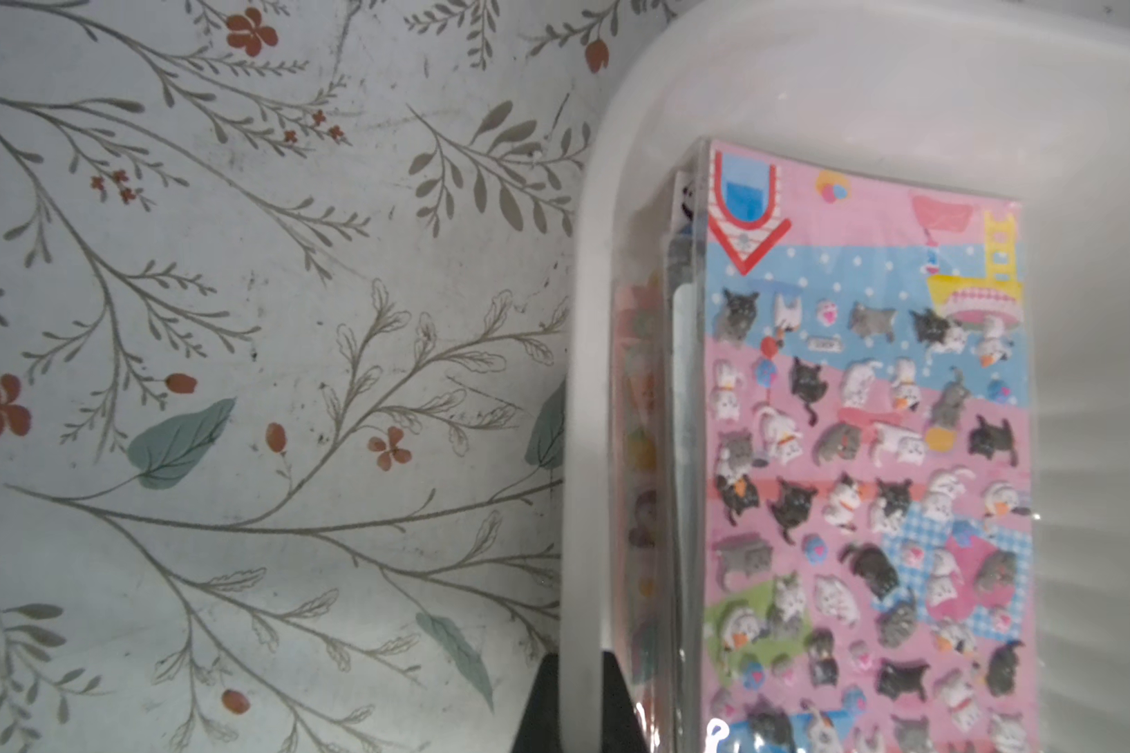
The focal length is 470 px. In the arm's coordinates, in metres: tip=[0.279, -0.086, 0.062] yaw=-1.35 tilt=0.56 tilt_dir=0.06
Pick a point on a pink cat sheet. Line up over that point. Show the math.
Pink cat sheet: pixel (868, 660)
Going straight down, the gripper lands at: (558, 604)
Gap right in the picture ≈ 0.070 m
Gap up in the picture ≈ -0.003 m
Picture right, in the arm's axes = (cos(yaw), sin(yaw)) = (cos(-1.35), sin(-1.35)) = (0.219, -0.976)
Picture up, in the arm's axes = (-sin(yaw), cos(yaw)) = (0.976, 0.219)
Move = gap right * picture right + gap up * picture up = 0.070 * (0.219, -0.976) + (-0.003) * (0.976, 0.219) = (0.012, -0.069) m
Target = tip + move = (0.279, -0.086) + (0.012, -0.069) = (0.291, -0.155) m
Distance to move = sqrt(0.012^2 + (-0.069)^2) = 0.070 m
Lined up before moving (within 0.02 m)? 0.070 >= 0.02, so no
